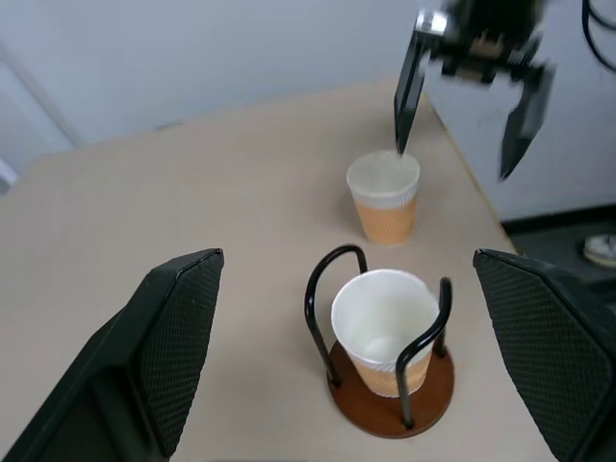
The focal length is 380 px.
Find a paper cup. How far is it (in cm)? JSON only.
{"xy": [383, 177], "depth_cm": 36.8}
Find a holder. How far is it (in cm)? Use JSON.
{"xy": [377, 414], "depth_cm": 29.2}
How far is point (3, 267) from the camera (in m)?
0.540
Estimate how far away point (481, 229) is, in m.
0.392
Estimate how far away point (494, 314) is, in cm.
9.5
